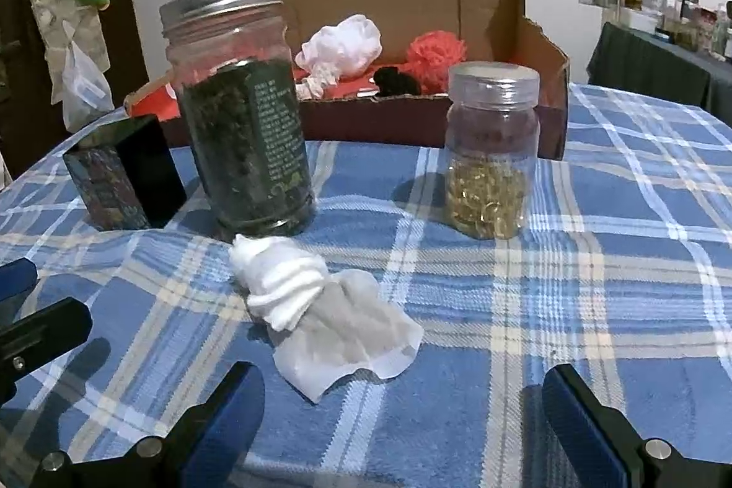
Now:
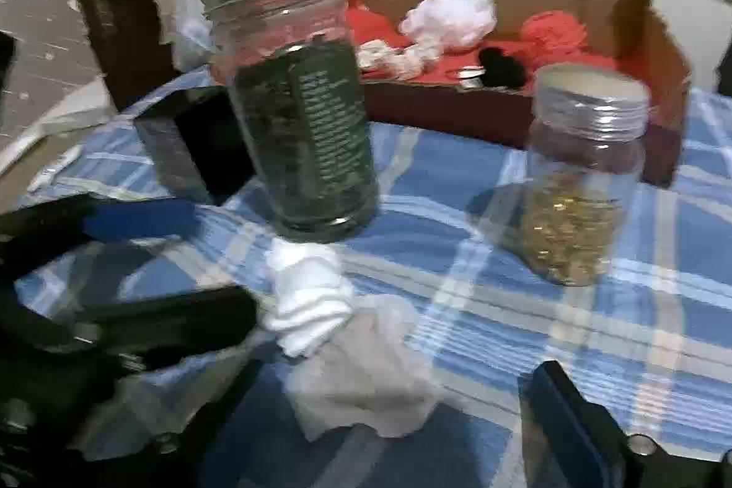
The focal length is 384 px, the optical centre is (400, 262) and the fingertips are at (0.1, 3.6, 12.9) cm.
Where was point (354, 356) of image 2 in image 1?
[336, 318]
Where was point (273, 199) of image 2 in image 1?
[220, 210]
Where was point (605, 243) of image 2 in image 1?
[520, 202]
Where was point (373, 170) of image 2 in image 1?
[308, 173]
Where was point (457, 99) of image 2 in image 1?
[371, 108]
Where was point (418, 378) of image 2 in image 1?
[400, 322]
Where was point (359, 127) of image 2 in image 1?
[298, 132]
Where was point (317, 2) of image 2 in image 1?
[263, 22]
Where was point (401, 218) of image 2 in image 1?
[338, 213]
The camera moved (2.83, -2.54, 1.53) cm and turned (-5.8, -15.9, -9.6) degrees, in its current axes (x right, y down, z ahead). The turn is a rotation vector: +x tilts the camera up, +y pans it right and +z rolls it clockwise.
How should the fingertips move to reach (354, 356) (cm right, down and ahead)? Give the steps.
Match in image 1: (336, 318)
Lens distortion: small
With the camera's turn undone = (336, 318) rotated by (5.8, 15.9, 9.6) degrees = (438, 276)
Shift in x = 438 - 354 = 84 px
Pixels from centre = 438 - 400 = 38 px
Depth = (focal length · move right - pixels from centre · move ahead) / shift = (384 · 2.83 - 38 · 1.53) / 84 = (1086.72 - 58.14) / 84 = 1028.58 / 84 = 12.2 cm
Right of the camera = (x - centre x) · depth / focal length = (354 - 400) · 12.2 / 384 = -1.5 cm
Down from the camera = (y - centre y) · depth / focal length = (356 - 262) · 12.2 / 384 = 3.0 cm
Offset = (right, down, depth) - fingertips = (-1.5, 3.0, 12.2) - (0.1, 3.6, 12.9) = (-1.6, -0.6, -0.7) cm
Between the fingers? yes
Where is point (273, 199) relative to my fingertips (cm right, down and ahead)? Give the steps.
Match in image 1: (220, 210)
Lens distortion: too large to triangulate
Depth ≈ 16.9 cm
Right of the camera ≈ -5.9 cm
Down from the camera ≈ -2.9 cm
Offset = (right, down, depth) - fingertips = (-5.9, -2.9, 16.9) - (0.1, 3.6, 12.9) = (-6.0, -6.5, 4.0) cm
Between the fingers? no
